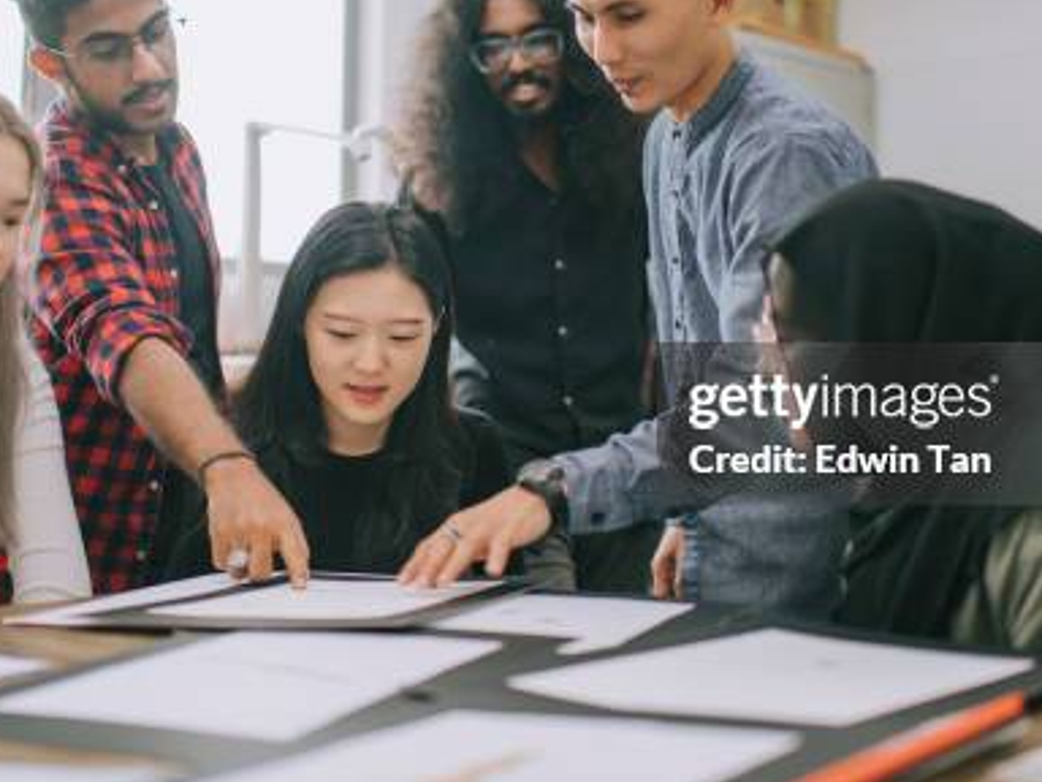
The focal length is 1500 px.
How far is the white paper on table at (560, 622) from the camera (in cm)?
90.8
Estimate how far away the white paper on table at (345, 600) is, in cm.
99.8
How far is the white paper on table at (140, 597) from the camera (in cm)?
101.2
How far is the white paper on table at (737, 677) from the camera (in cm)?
70.0
